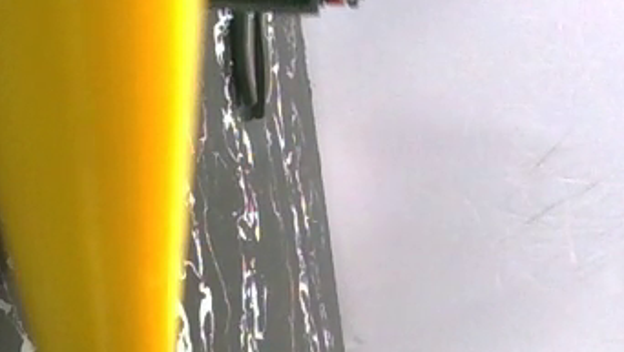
Q: Which is nearer in depth, the surface at [356, 46] or the surface at [241, 176]?
A: The surface at [241, 176]
Q: Which is nearer in depth, the surface at [238, 309] or the surface at [586, 155]?
A: The surface at [238, 309]
Q: Which is nearer in depth, the surface at [367, 17] or the surface at [232, 50]?
A: The surface at [232, 50]
Q: Range to the surface at [309, 66]?
A: 33.0 inches
